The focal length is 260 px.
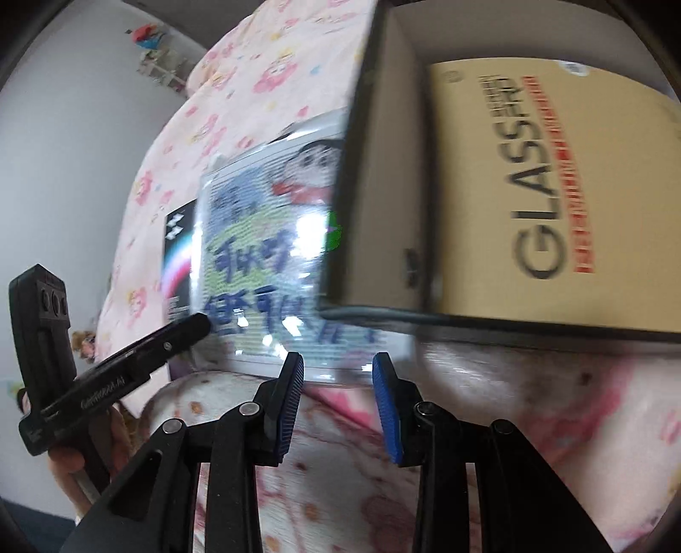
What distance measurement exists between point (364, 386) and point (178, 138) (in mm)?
609

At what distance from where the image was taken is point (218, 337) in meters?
0.18

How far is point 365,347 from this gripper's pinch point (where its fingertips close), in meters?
0.02

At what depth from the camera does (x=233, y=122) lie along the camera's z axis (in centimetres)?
31.7

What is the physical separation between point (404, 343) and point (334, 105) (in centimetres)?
23.7

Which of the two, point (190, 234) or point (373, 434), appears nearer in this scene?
point (373, 434)

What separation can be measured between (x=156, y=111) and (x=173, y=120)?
1764mm

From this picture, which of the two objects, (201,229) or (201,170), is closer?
(201,229)

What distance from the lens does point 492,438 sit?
5.8 centimetres

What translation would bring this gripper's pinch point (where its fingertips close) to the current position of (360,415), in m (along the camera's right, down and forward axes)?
(0.012, 0.037, 0.011)

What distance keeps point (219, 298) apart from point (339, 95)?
0.23 meters

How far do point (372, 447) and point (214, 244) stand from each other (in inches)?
7.37

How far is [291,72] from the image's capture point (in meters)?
0.27

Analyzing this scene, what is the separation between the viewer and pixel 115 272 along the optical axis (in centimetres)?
48.0

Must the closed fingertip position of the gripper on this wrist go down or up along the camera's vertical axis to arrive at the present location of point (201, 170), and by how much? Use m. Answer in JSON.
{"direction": "up", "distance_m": 0.209}

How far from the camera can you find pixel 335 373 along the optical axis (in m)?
0.15

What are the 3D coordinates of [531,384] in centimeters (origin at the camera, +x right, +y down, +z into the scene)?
(9.6, 4.7, 9.7)

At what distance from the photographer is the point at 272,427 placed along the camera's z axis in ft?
0.23

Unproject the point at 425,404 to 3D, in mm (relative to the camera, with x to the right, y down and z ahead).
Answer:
(29, 37, 76)

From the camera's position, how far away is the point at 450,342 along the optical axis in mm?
125

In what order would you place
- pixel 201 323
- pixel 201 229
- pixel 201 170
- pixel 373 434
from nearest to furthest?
pixel 373 434
pixel 201 323
pixel 201 229
pixel 201 170

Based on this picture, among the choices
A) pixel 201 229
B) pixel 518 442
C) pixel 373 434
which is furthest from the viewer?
pixel 201 229

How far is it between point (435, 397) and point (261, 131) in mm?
338

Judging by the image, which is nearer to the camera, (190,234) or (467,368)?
(467,368)

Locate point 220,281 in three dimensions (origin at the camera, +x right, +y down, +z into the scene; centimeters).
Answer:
(-9.0, -0.6, 18.8)

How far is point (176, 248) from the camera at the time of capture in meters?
0.22

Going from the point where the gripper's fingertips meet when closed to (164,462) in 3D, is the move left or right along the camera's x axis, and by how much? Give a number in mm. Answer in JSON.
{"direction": "left", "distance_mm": 48}
